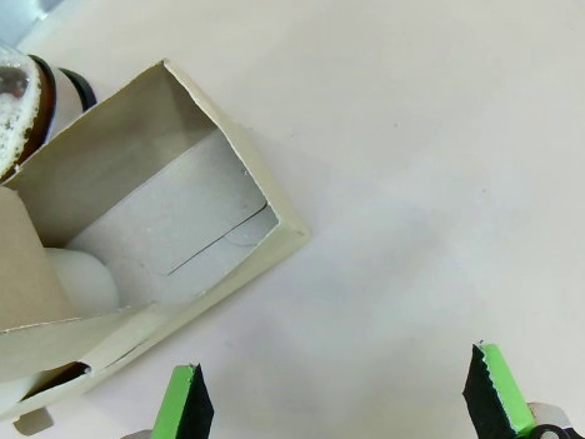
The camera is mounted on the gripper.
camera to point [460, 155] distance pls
0.234 metres
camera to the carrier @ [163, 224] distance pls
0.258 metres
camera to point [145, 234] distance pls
0.259 metres
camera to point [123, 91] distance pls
0.175 metres
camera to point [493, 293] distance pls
0.222 metres
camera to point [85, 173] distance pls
0.210 metres
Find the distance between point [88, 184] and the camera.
0.221 metres
